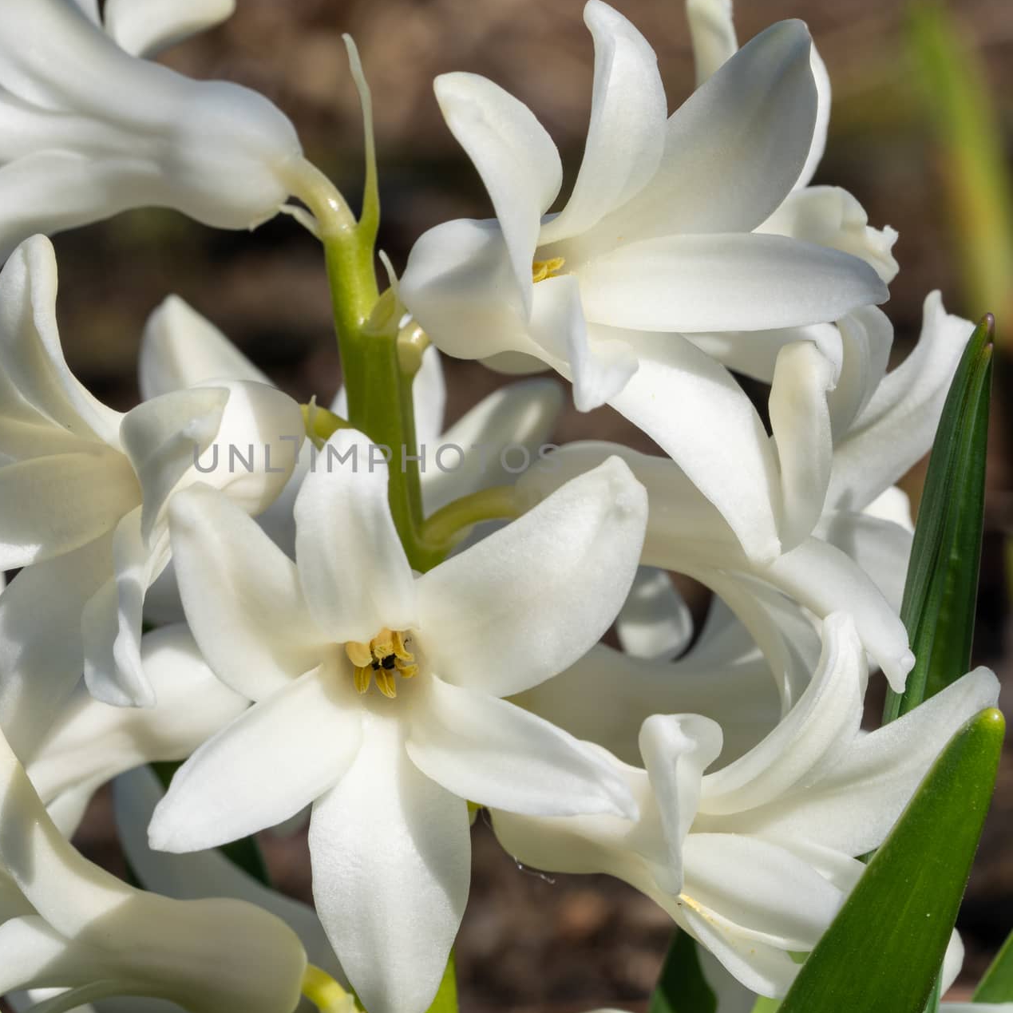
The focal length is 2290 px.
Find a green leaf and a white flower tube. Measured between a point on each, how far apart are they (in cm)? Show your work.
Green leaf: pixel (949, 536), depth ≈ 16.6 cm
White flower tube: pixel (390, 696), depth ≈ 15.9 cm
Gap across the image ≈ 4.2 cm
Depth gap = 16.6 - 15.9 = 0.7 cm
Straight-line distance = sqrt(gap across the image^2 + depth gap^2) = sqrt(4.2^2 + 0.7^2) = 4.3 cm
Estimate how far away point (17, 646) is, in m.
0.160
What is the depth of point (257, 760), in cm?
15.0
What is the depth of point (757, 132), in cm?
15.4
